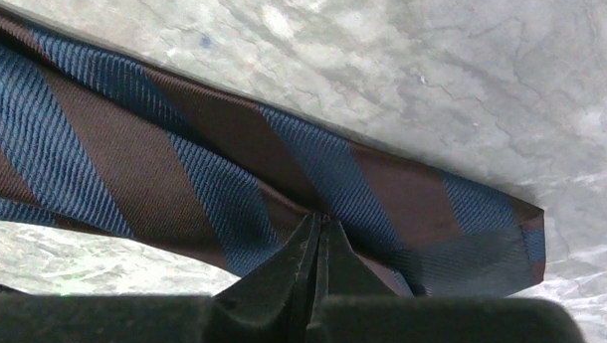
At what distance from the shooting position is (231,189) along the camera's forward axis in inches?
5.65

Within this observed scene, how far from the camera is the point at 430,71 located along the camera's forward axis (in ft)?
0.37

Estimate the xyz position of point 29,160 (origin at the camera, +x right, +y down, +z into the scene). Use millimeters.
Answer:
(-84, -3, 138)

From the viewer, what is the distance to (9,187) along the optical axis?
146 mm

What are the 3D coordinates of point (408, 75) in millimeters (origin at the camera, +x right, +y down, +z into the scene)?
(28, -26, 115)

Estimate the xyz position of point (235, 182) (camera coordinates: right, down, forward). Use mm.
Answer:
(-22, 4, 142)

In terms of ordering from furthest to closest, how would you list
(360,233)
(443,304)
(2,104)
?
(360,233) > (2,104) > (443,304)

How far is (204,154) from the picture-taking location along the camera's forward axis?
0.448 ft

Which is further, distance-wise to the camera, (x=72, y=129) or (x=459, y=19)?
(x=72, y=129)

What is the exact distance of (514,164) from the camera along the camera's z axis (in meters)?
0.13

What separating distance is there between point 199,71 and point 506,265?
0.14 m

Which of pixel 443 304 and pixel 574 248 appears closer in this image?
pixel 443 304

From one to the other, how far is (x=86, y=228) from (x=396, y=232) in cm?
11.3

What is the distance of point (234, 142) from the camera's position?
134mm

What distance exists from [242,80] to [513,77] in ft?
0.24

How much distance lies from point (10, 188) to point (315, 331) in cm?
14.8

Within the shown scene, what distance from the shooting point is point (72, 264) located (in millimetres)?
196

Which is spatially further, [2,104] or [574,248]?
[574,248]

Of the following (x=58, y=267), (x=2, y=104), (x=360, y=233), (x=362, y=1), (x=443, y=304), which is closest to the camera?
(x=443, y=304)

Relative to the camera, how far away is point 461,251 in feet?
0.53

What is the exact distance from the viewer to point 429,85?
0.12 metres

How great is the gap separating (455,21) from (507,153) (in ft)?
0.16

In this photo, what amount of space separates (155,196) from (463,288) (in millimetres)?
127
